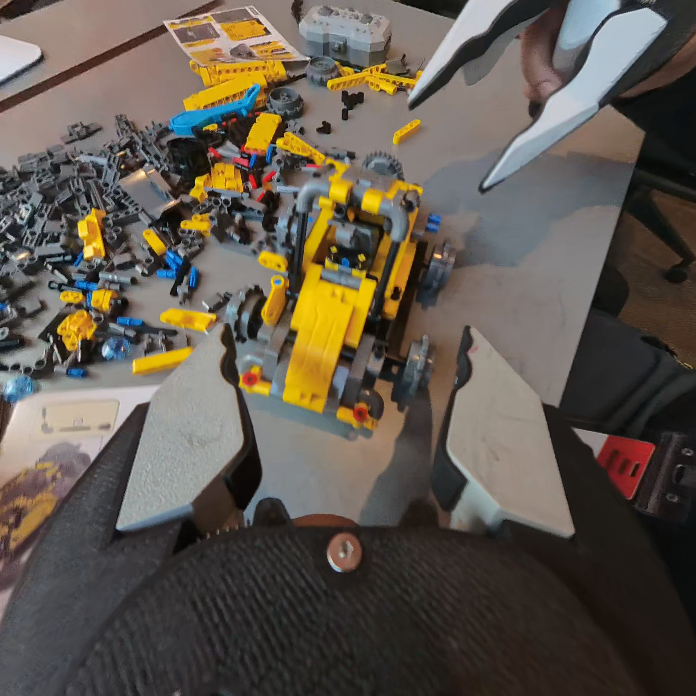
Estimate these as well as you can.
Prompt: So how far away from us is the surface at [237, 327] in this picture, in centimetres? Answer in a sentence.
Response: The surface at [237, 327] sits 18.2 cm from the camera.

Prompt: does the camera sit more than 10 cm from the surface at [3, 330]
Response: yes

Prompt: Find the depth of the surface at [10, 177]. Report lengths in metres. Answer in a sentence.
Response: The z-distance from the camera to the surface at [10, 177] is 0.250 m.

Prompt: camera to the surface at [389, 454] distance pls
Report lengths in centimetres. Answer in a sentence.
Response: In camera coordinates, the surface at [389, 454] has a depth of 17.8 cm.

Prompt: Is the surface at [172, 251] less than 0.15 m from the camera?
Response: no

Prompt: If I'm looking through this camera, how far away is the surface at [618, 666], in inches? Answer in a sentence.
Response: Relative to the camera, the surface at [618, 666] sits at a depth of 1.6 in.

